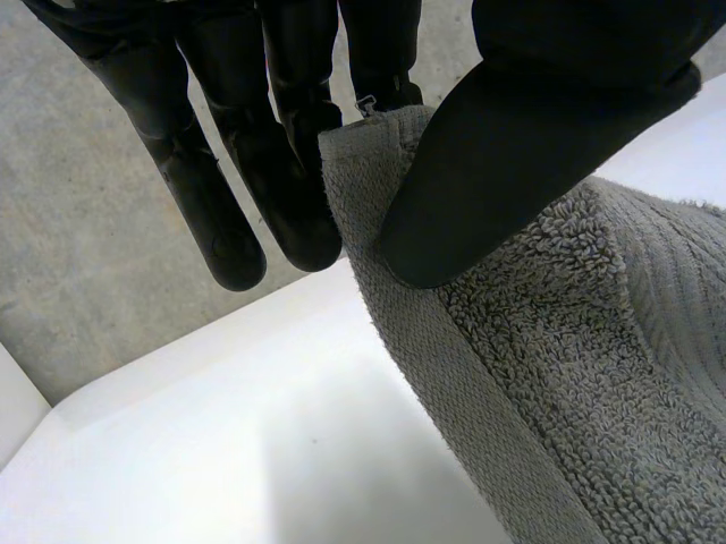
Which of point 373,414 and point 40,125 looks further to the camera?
point 40,125

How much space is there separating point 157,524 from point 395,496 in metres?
0.16

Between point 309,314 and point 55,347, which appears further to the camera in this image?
point 55,347

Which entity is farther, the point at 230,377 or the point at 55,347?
the point at 55,347

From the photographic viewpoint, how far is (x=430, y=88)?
2.095ft

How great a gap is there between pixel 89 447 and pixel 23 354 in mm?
251

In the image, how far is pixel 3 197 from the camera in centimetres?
53.0

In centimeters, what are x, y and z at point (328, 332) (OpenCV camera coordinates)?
(-3.5, 5.5, 43.4)

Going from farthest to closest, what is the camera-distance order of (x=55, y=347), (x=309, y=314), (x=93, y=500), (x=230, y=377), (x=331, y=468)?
1. (x=55, y=347)
2. (x=309, y=314)
3. (x=230, y=377)
4. (x=93, y=500)
5. (x=331, y=468)

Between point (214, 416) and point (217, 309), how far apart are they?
0.28 meters

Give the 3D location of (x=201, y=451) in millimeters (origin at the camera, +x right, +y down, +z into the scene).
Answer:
(-120, 130, 327)

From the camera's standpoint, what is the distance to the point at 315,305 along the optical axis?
517 millimetres

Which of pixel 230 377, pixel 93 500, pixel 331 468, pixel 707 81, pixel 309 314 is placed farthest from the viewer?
pixel 707 81

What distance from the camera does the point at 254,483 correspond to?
0.892 ft

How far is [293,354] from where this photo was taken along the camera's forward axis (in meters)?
0.42

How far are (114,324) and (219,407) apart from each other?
30.5cm

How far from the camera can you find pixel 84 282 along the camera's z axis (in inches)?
22.58

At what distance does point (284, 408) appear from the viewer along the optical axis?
0.34 meters

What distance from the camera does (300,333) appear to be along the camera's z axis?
458 mm

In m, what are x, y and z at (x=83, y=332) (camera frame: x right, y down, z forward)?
(-0.372, 0.076, 0.586)

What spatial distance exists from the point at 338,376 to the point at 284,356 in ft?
0.31

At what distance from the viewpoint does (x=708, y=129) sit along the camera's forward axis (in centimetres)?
52.6

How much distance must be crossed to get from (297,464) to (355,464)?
0.137 feet
